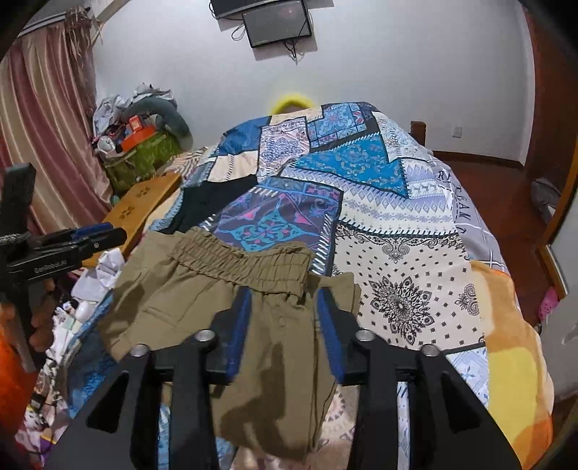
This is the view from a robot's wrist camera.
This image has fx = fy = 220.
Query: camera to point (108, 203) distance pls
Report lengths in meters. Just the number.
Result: 1.376
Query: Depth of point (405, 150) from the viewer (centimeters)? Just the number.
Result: 45.8
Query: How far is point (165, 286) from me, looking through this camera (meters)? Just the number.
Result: 0.226
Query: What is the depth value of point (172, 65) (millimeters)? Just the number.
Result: 1161
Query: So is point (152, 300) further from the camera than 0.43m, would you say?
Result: no
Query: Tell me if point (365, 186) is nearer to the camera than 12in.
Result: no
